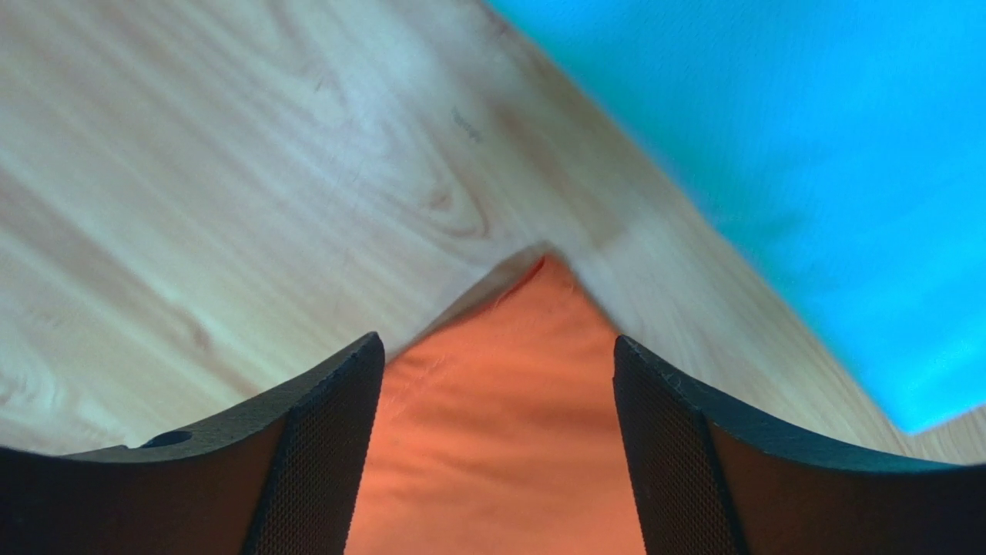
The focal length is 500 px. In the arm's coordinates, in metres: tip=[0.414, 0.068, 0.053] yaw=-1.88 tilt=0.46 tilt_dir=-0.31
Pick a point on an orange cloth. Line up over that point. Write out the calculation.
Orange cloth: at (498, 479)
Where the gripper would land: (498, 288)
Gap right in the image ≈ 0.000 m
Gap up in the image ≈ -0.099 m
Image right, in the arm's axes = (cos(yaw), sin(yaw)) = (cos(-1.88), sin(-1.88)) = (-0.304, -0.953)
Image up, in the arm's axes = (-sin(yaw), cos(yaw)) = (0.953, -0.304)
Move = gap right × image right + gap up × image up = 0.000 × (-0.304, -0.953) + (-0.099) × (0.953, -0.304) = (-0.094, 0.030) m
Goal = tip + move = (0.414, 0.068) + (-0.094, 0.030) = (0.320, 0.098) m
Length of the move = √((-0.094)² + 0.030²) = 0.099 m
Lined up before moving (within 0.02 m)? 0.099 ≥ 0.02, so no
